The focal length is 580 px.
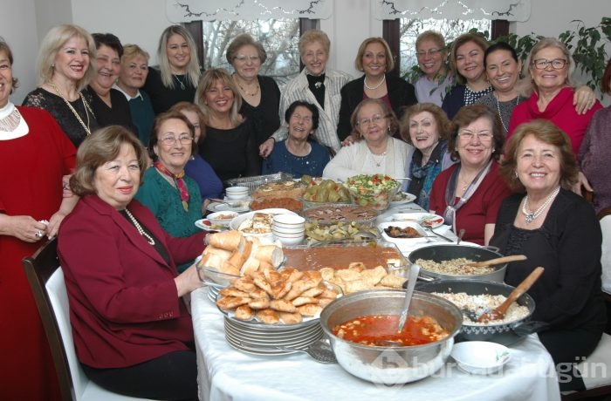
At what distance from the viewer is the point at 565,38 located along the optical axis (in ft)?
16.5

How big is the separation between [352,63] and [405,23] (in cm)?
70

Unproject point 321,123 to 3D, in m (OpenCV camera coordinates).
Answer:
(0.13, -0.64, 4.74)

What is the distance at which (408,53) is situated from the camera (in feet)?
18.9

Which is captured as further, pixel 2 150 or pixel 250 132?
pixel 250 132

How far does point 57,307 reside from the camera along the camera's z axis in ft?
6.11

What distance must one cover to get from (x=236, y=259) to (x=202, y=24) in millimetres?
4279

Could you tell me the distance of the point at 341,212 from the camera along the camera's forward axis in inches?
104

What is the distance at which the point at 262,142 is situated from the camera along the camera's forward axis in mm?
4602

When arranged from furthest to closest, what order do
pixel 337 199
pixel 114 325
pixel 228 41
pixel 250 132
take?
pixel 228 41 → pixel 250 132 → pixel 337 199 → pixel 114 325

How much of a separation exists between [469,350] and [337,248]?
78cm

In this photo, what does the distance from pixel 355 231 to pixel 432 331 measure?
988 millimetres

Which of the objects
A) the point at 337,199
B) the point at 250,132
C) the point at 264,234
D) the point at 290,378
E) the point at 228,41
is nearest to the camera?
the point at 290,378

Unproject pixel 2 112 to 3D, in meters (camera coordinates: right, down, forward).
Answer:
(-1.27, -0.37, 2.42)

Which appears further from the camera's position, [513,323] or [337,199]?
[337,199]

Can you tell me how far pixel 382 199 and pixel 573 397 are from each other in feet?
4.20

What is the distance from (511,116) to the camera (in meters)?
3.67

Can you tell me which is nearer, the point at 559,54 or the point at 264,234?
the point at 264,234

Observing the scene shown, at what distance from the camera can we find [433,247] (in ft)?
6.56

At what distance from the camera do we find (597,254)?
2062 mm

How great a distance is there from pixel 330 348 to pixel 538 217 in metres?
1.23

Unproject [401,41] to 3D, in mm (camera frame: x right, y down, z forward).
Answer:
(961, -1587, 5738)

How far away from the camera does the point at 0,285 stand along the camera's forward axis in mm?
2369
